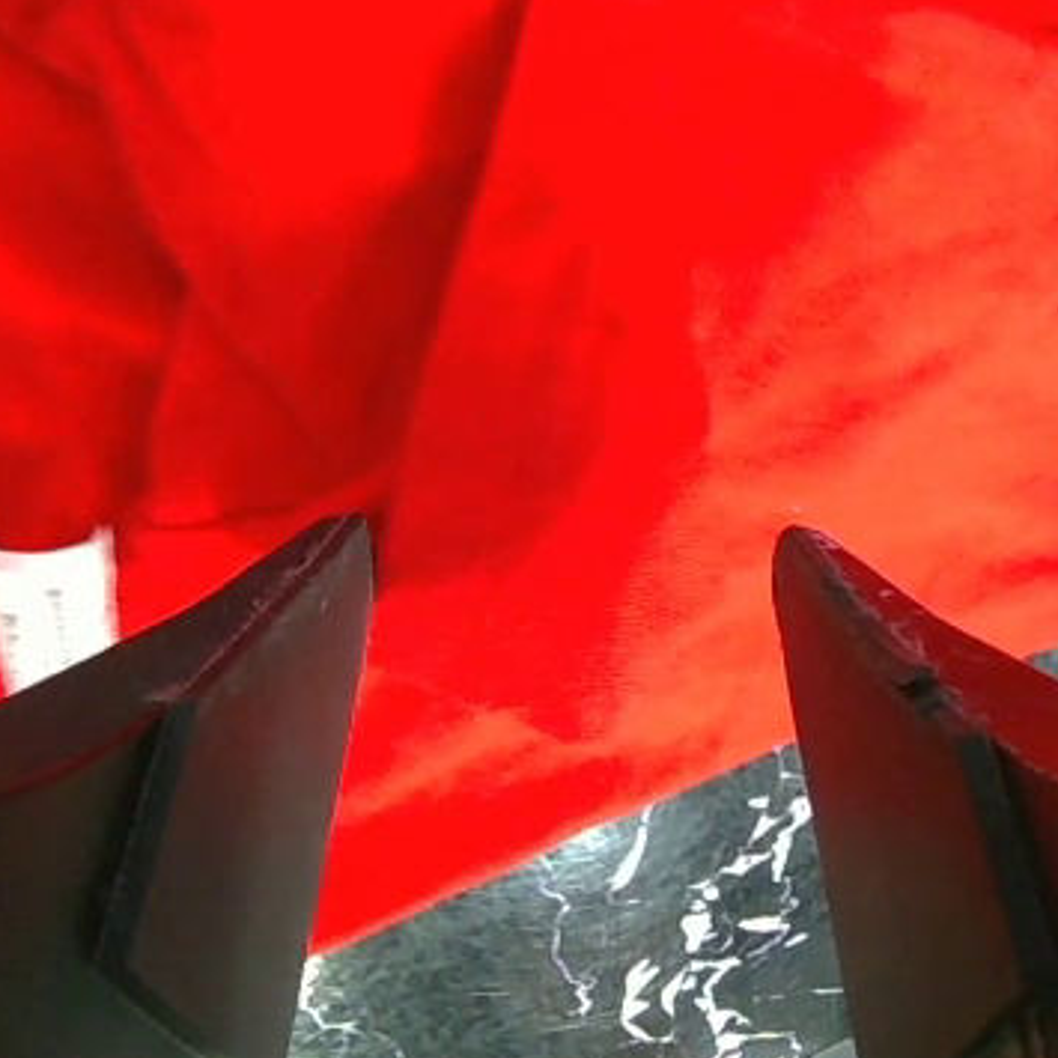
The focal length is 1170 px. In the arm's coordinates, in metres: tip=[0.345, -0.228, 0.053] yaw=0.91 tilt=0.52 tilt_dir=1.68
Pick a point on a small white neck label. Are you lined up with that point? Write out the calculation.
Small white neck label: pixel (49, 603)
Where the gripper would land: (521, 474)
Error right in the picture ≈ -0.064 m
Error up in the picture ≈ -0.006 m
Picture right, in the arm's axes = (cos(yaw), sin(yaw)) = (cos(0.91), sin(0.91)) = (0.614, 0.790)
Picture up, in the arm's axes = (-sin(yaw), cos(yaw)) = (-0.790, 0.614)
Move = error right × picture right + error up × picture up = -0.064 × (0.614, 0.790) + (-0.006) × (-0.790, 0.614) = (-0.035, -0.054) m
Goal = tip + move = (0.345, -0.228) + (-0.035, -0.054) = (0.310, -0.282) m
Length of the move = √((-0.035)² + (-0.054)²) = 0.064 m
Lined up (within 0.02 m)? 0.064 ≥ 0.02, so no
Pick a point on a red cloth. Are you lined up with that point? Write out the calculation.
Red cloth: pixel (603, 126)
Where the gripper would land: (521, 474)
Error right in the picture ≈ 0.013 m
Error up in the picture ≈ 0.047 m
Picture right, in the arm's axes = (cos(yaw), sin(yaw)) = (cos(0.91), sin(0.91)) = (0.614, 0.790)
Picture up, in the arm's axes = (-sin(yaw), cos(yaw)) = (-0.790, 0.614)
Move = error right × picture right + error up × picture up = 0.013 × (0.614, 0.790) + 0.047 × (-0.790, 0.614) = (-0.029, 0.039) m
Goal = tip + move = (0.345, -0.228) + (-0.029, 0.039) = (0.316, -0.189) m
Length of the move = √((-0.029)² + 0.039²) = 0.049 m
Lined up (within 0.02 m)? 0.049 ≥ 0.02, so no
